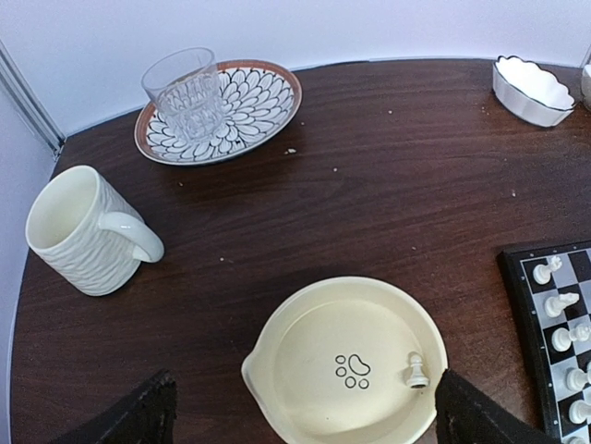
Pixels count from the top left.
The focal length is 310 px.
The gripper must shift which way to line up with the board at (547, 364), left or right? Right.
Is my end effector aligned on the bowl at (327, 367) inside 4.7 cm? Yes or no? No.
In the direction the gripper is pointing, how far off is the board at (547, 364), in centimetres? 5.9 cm.
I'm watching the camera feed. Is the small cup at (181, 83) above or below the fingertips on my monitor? Above.
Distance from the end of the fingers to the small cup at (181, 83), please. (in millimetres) 293 mm.
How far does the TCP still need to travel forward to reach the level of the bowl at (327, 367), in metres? 0.086 m.
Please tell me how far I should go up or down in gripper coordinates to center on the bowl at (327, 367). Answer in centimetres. 8.8 cm down.
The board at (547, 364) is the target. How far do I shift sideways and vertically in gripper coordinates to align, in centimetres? 19.2 cm right, 8.5 cm down.
